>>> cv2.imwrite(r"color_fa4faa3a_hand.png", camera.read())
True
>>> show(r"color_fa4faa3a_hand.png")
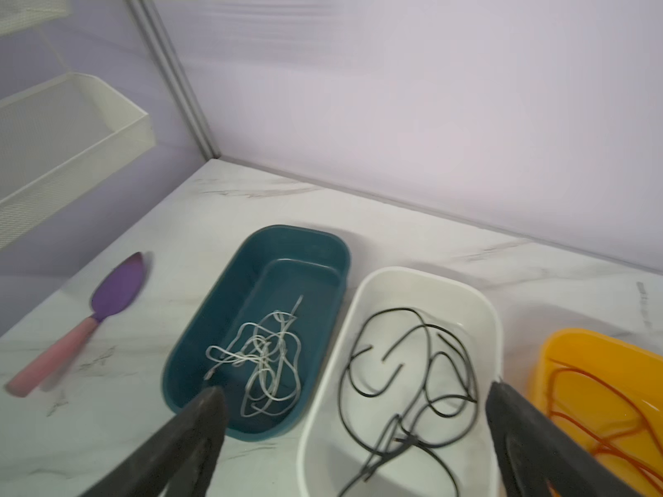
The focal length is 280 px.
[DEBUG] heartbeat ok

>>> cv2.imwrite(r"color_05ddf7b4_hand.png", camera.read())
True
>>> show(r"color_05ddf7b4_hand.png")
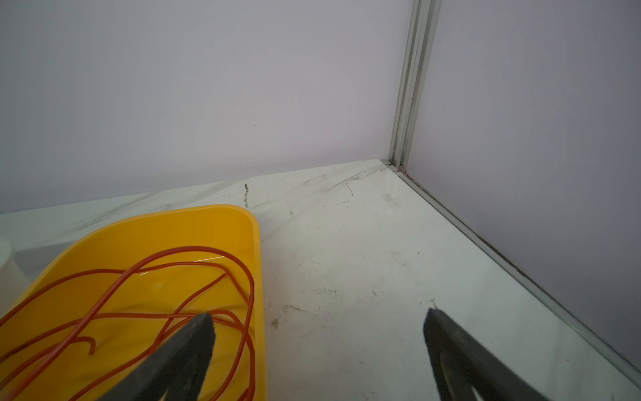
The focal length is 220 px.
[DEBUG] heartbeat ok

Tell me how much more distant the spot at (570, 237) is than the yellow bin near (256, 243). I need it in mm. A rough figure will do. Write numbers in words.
Fifty-seven millimetres
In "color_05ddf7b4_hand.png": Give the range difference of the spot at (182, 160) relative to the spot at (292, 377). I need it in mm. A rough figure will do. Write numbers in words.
Two hundred twenty-six millimetres
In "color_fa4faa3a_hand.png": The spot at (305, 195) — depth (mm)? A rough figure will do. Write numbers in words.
Five hundred sixty-four millimetres
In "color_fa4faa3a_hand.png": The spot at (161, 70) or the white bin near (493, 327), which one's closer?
The white bin near (493, 327)
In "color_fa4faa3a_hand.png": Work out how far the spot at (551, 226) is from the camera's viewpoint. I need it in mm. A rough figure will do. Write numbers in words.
Four hundred eighteen millimetres
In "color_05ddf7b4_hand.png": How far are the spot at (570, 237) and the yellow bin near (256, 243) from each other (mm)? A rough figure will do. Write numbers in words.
Three hundred forty millimetres
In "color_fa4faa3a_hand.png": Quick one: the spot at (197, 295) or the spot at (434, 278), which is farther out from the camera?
The spot at (197, 295)
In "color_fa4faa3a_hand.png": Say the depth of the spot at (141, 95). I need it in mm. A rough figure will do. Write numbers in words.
Five hundred sixty-two millimetres
